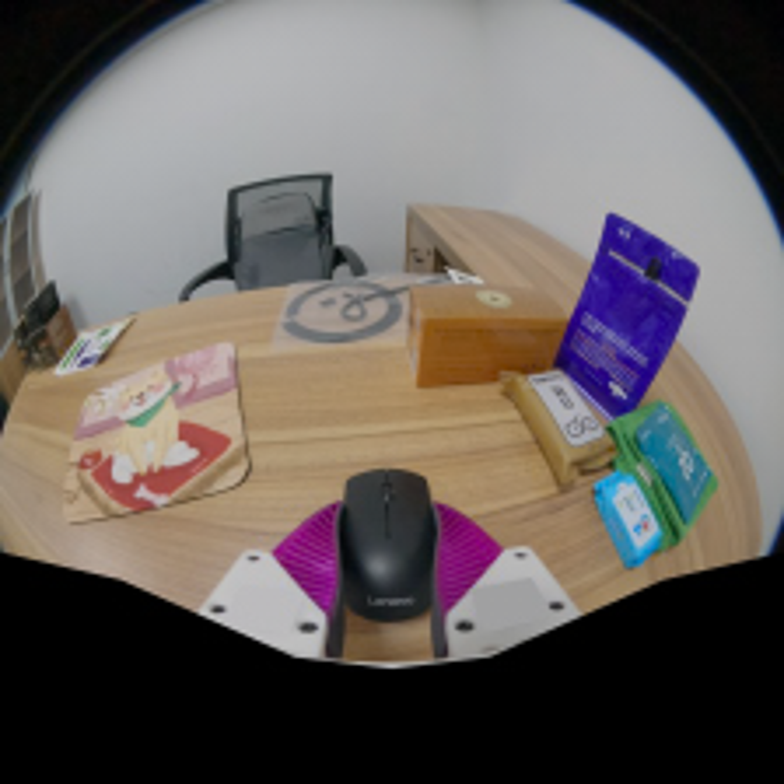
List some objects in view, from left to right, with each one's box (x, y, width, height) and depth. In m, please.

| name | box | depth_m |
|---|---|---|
| black office chair | [178, 175, 190, 126] | 0.866 |
| wooden box | [406, 284, 161, 104] | 0.258 |
| brown clay package | [500, 371, 116, 119] | 0.211 |
| purple pouch bag | [556, 214, 144, 206] | 0.236 |
| blue tissue packet | [595, 472, 67, 95] | 0.195 |

